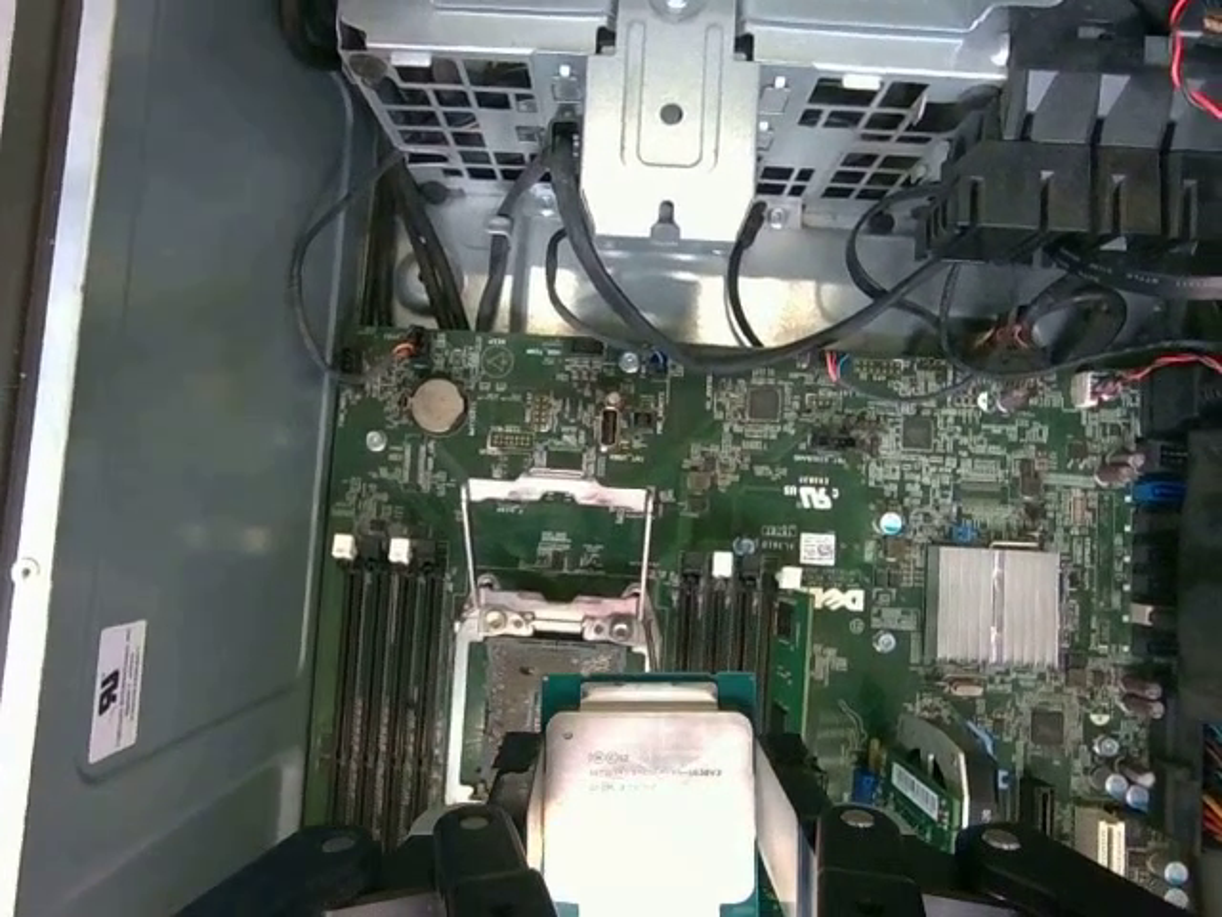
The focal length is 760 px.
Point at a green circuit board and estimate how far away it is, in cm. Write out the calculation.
Location: (783, 472)
Opposite edges: (321, 587), (1125, 587)
Apparent size = 1125 − 321 = 804 px
Physical size ≈ 30.0 cm
Distance from the camera = focal length × physical size ÷ apparent size = 760 × 30.0 ÷ 804 = 28.4 cm
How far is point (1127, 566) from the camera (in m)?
0.28
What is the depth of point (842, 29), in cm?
21.4
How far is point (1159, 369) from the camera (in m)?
0.28
